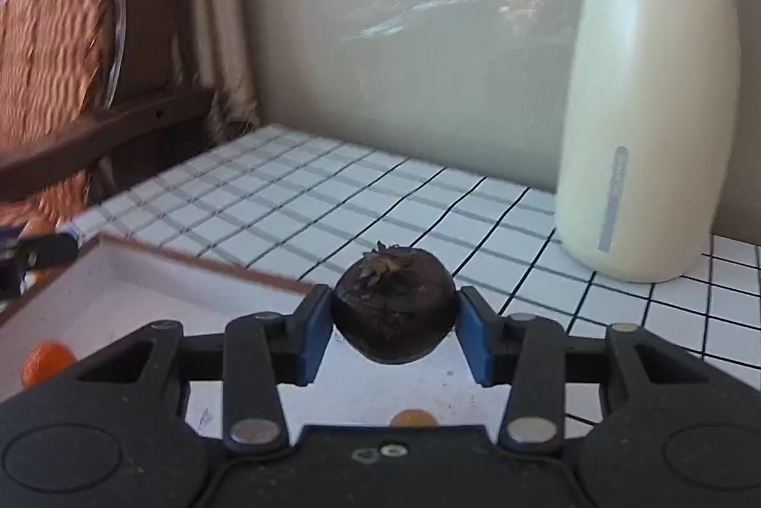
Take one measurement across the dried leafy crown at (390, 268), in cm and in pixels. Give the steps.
Physical size ≈ 1.6 cm
Endpoints: (362, 262), (411, 274)
Size in the image = √((411 − 362)² + (274 − 262)²) = 50 px
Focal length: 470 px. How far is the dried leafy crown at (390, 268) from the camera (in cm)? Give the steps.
Depth = focal length × physical size ÷ size in the image = 470 × 1.6 ÷ 50 = 15.0 cm
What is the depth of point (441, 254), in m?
0.371
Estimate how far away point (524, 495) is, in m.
0.045
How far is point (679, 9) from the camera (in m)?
0.237
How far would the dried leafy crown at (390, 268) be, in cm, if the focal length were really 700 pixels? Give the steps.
Depth = focal length × physical size ÷ size in the image = 700 × 1.6 ÷ 50 = 22.4 cm
